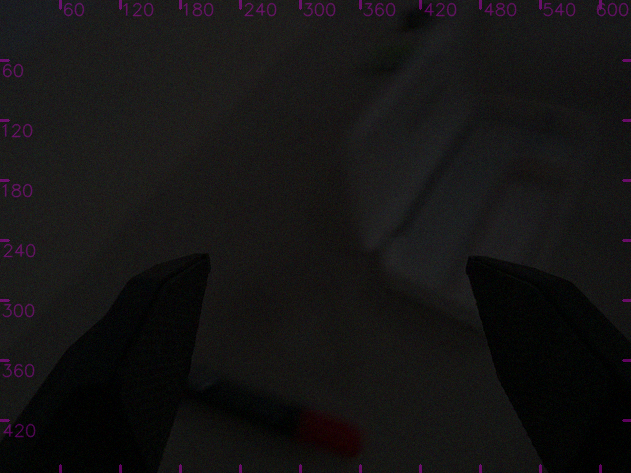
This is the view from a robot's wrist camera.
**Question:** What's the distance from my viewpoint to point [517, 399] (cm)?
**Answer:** 7.9 centimeters

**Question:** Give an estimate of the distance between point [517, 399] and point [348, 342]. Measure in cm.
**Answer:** 15.4 centimeters

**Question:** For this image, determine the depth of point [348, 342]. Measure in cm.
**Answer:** 22.8 centimeters

